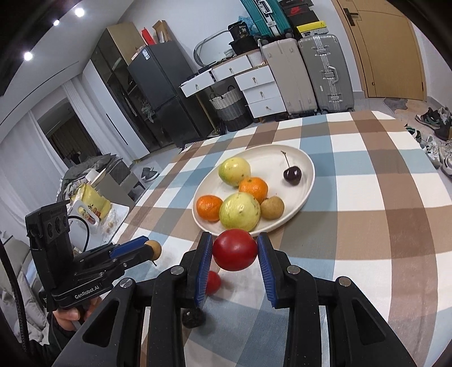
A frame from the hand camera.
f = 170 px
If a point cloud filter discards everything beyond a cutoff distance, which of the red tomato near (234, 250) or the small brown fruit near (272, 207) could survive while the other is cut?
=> the red tomato
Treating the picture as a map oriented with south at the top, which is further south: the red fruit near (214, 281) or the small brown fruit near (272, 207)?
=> the small brown fruit
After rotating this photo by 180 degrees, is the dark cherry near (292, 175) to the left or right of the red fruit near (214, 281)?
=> left
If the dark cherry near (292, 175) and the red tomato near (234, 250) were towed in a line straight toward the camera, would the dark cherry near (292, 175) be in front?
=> no
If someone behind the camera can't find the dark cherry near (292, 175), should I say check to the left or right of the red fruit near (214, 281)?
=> right
